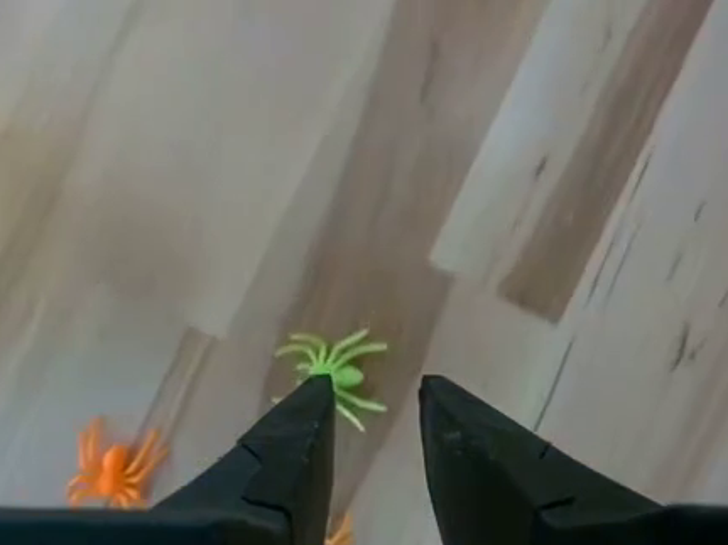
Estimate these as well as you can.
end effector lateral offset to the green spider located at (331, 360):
Left by 11 millimetres
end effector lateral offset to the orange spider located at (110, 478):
Left by 77 millimetres
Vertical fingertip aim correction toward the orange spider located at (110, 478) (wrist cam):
Down
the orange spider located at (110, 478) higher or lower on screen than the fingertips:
Lower
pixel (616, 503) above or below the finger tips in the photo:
Below
